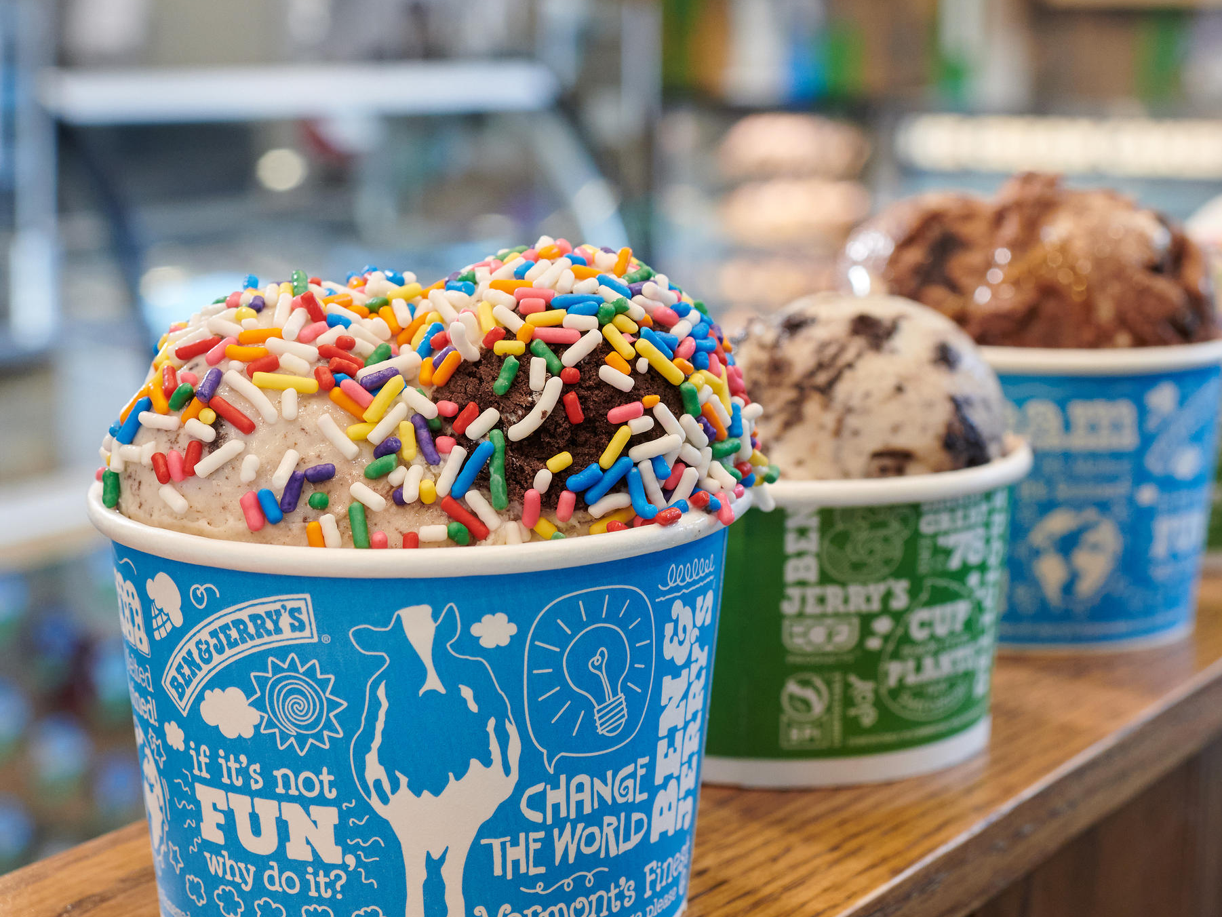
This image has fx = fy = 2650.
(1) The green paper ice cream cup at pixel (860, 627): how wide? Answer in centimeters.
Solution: 7.9 cm.
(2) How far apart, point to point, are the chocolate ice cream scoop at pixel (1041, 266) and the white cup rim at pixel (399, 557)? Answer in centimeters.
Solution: 21.9 cm.
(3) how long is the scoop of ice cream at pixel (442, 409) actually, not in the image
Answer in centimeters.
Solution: 9.5 cm.
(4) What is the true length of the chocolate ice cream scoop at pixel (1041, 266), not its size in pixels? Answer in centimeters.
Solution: 7.8 cm.
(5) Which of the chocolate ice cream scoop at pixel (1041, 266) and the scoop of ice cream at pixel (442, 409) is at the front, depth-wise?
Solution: The scoop of ice cream.
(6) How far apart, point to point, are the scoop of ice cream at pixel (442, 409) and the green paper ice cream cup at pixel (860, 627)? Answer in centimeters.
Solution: 11.8 cm.
